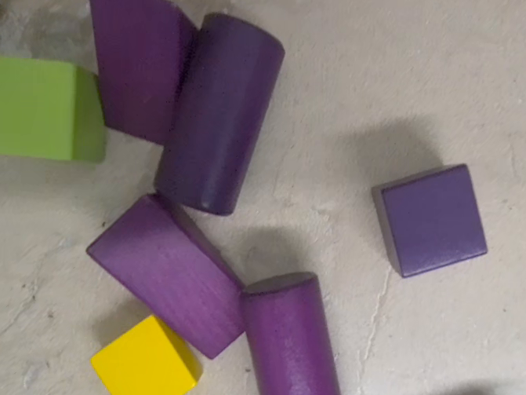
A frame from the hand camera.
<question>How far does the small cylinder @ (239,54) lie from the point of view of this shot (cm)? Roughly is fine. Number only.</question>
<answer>17</answer>
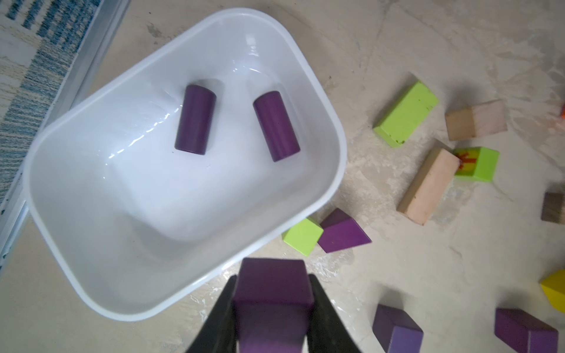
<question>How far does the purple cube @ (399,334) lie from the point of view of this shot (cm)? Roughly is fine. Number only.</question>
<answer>19</answer>
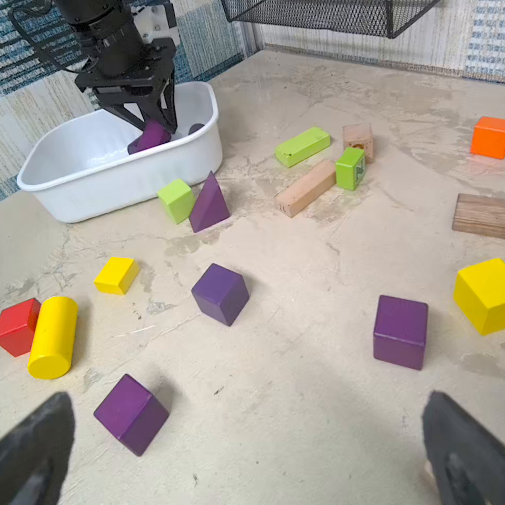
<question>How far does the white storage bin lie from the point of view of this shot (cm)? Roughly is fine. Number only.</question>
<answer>38</answer>
